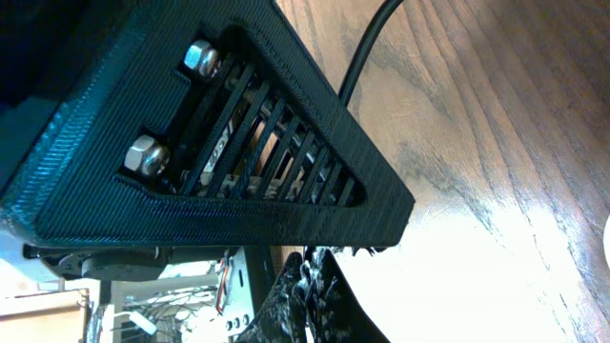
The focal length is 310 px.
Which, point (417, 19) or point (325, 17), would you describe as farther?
point (325, 17)

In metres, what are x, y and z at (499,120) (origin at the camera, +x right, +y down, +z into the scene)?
(0.092, -0.023, 0.143)

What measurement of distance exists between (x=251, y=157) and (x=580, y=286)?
0.134m

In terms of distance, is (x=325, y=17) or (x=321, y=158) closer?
(x=321, y=158)

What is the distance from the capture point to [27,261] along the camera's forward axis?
0.201m

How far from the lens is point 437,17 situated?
0.174 m

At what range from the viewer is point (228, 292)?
29.2 cm

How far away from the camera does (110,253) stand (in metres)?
0.229

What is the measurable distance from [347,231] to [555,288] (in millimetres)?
106

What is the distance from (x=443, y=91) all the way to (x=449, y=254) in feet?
0.284

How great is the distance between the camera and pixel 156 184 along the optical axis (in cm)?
5.7

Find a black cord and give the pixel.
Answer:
(367, 48)

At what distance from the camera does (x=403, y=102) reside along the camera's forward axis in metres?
0.188

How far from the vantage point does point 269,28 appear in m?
0.062

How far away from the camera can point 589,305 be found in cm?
11.4

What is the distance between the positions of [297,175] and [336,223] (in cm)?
1.5

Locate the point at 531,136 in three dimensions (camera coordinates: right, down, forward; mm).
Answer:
(99, -14, 132)

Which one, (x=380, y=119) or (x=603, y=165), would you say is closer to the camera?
(x=603, y=165)
